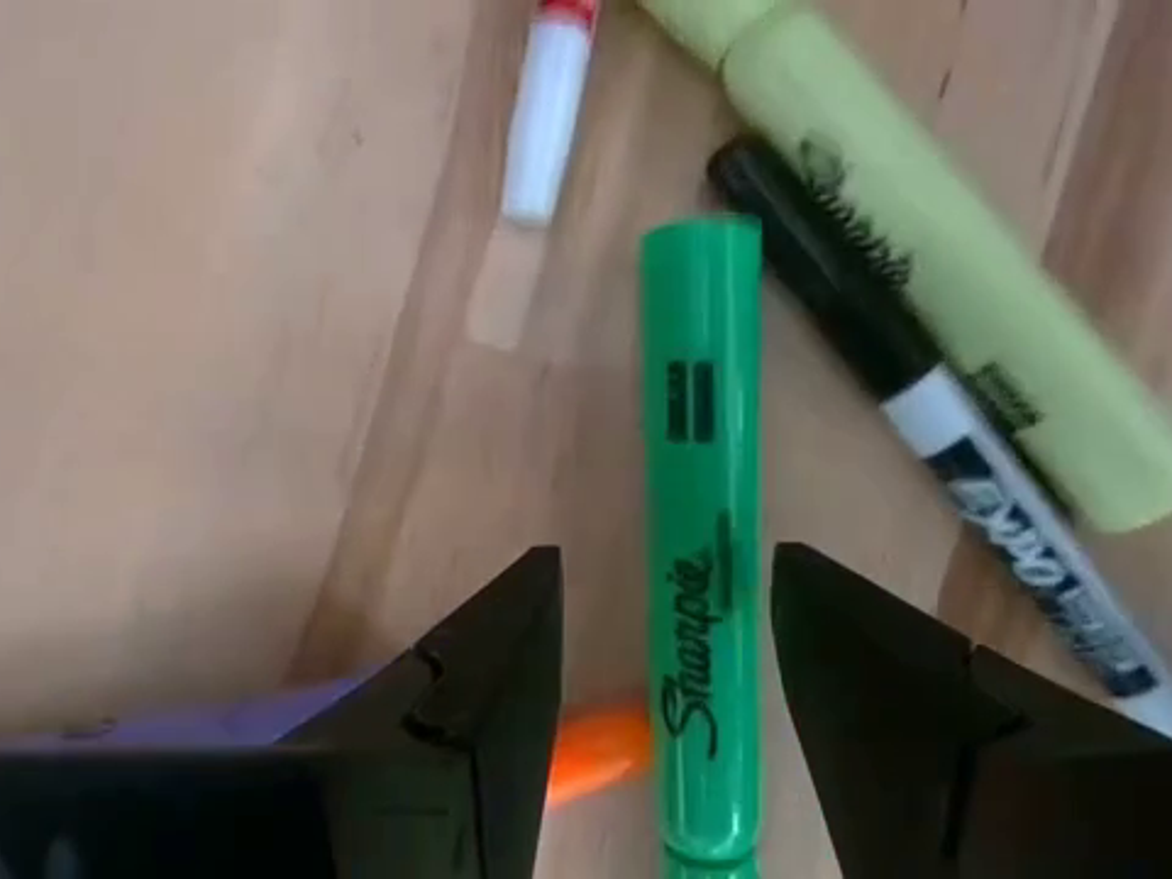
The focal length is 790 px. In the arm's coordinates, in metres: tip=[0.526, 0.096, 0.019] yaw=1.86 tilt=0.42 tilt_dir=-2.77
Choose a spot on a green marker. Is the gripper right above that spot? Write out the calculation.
Green marker: at (699, 526)
Spot straight below the gripper: (674, 571)
Error right in the image: about 0.004 m
Error up in the image: about 0.006 m
Image right, in the arm's axes = (cos(yaw), sin(yaw)) = (cos(1.86), sin(1.86)) = (-0.285, 0.958)
Image up, in the arm's axes = (-sin(yaw), cos(yaw)) = (-0.958, -0.285)
Move = error right * image right + error up * image up = 0.004 * (-0.285, 0.958) + 0.006 * (-0.958, -0.285) = (-0.007, 0.002) m
Target = tip + move = (0.526, 0.096) + (-0.007, 0.002) = (0.519, 0.098) m
Length of the move = sqrt((-0.007)^2 + 0.002^2) = 0.007 m
Lined up (within 0.02 m)? 0.007 < 0.02, so yes
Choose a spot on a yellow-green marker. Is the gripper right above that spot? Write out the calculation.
Yellow-green marker: at (929, 272)
Spot straight below the gripper: (674, 571)
Error right in the image: about 0.038 m
Error up in the image: about 0.044 m
Image right, in the arm's axes = (cos(yaw), sin(yaw)) = (cos(1.86), sin(1.86)) = (-0.285, 0.958)
Image up, in the arm's axes = (-sin(yaw), cos(yaw)) = (-0.958, -0.285)
Move = error right * image right + error up * image up = 0.038 * (-0.285, 0.958) + 0.044 * (-0.958, -0.285) = (-0.053, 0.024) m
Target = tip + move = (0.526, 0.096) + (-0.053, 0.024) = (0.473, 0.120) m
Length of the move = sqrt((-0.053)^2 + 0.024^2) = 0.058 m
Lined up (within 0.02 m)? 0.058 >= 0.02, so no
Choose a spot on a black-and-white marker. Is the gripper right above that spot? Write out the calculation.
Black-and-white marker: at (919, 404)
Spot straight below the gripper: (674, 571)
Error right in the image: about 0.037 m
Error up in the image: about 0.024 m
Image right, in the arm's axes = (cos(yaw), sin(yaw)) = (cos(1.86), sin(1.86)) = (-0.285, 0.958)
Image up, in the arm's axes = (-sin(yaw), cos(yaw)) = (-0.958, -0.285)
Move = error right * image right + error up * image up = 0.037 * (-0.285, 0.958) + 0.024 * (-0.958, -0.285) = (-0.034, 0.029) m
Target = tip + move = (0.526, 0.096) + (-0.034, 0.029) = (0.492, 0.125) m
Length of the move = sqrt((-0.034)^2 + 0.029^2) = 0.045 m
Lined up (within 0.02 m)? 0.045 >= 0.02, so no
